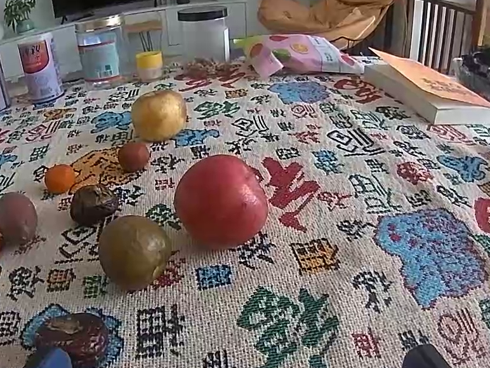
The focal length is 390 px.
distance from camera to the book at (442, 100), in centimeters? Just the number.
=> 45.6
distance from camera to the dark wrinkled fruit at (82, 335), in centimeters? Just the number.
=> 20.7
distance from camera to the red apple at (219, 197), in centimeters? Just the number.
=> 25.6
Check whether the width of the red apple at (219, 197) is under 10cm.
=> Yes.
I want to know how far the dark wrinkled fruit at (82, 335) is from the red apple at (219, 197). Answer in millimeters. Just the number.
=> 123
